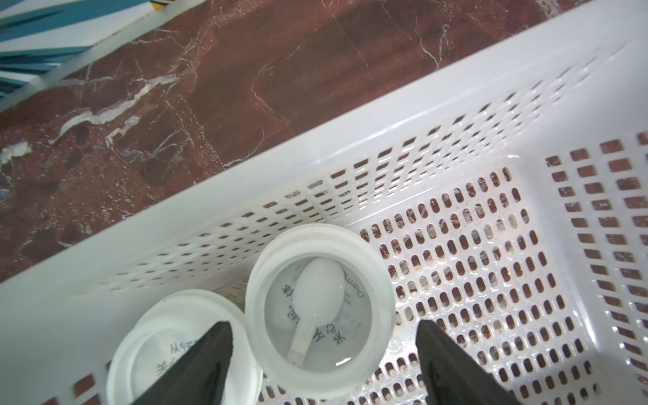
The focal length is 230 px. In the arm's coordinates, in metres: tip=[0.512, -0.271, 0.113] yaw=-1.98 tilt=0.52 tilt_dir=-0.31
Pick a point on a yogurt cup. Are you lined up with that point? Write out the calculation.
Yogurt cup: pixel (275, 316)
Going straight down, the gripper lands at: (324, 320)
Gap right in the picture: about -0.022 m
Gap up in the picture: about 0.001 m
Picture right, in the arm's axes = (cos(yaw), sin(yaw)) = (cos(-1.98), sin(-1.98)) = (-0.398, -0.917)
Picture up, in the arm's axes = (-sin(yaw), cos(yaw)) = (0.917, -0.398)
Move = gap right * picture right + gap up * picture up = -0.022 * (-0.398, -0.917) + 0.001 * (0.917, -0.398) = (0.010, 0.020) m
Goal = tip + move = (0.512, -0.271) + (0.010, 0.020) = (0.522, -0.251) m
Distance to move = sqrt(0.010^2 + 0.020^2) = 0.022 m
Lined up (within 0.02 m)? 0.022 >= 0.02, so no
